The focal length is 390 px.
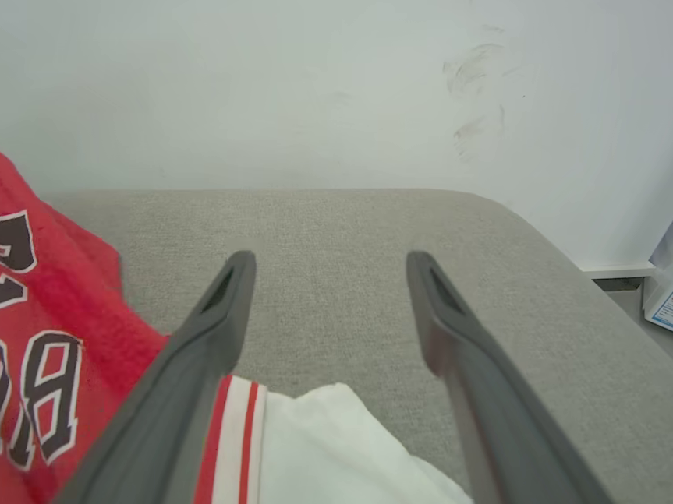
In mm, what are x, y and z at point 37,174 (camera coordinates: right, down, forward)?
(-441, -115, 534)

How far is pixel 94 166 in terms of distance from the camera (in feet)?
1.77

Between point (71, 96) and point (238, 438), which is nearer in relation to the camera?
point (238, 438)

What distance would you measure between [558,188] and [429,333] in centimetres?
73.3

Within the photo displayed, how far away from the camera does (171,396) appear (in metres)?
0.07

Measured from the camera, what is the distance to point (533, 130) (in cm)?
62.2

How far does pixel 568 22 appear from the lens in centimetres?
53.2

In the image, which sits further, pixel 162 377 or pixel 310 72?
pixel 310 72

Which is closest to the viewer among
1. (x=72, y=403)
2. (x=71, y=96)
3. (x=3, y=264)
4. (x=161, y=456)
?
(x=161, y=456)

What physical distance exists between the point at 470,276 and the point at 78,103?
540 millimetres

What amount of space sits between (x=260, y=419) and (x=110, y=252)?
180 mm

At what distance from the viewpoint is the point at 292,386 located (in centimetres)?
21.5

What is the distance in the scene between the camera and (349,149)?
591mm

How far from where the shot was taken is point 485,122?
60.0 cm

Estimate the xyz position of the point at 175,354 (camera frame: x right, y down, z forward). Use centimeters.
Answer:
(-3.2, 2.1, 7.5)

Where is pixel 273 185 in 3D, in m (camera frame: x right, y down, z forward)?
(-0.102, -0.108, 0.603)

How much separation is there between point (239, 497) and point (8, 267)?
181mm

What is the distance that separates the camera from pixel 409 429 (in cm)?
20.4

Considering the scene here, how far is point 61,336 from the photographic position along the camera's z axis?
0.19 m

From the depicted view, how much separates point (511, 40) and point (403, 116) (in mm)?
183

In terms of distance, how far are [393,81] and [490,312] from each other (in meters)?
0.39

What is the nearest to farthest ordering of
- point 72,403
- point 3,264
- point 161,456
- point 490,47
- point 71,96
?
point 161,456 → point 72,403 → point 3,264 → point 71,96 → point 490,47
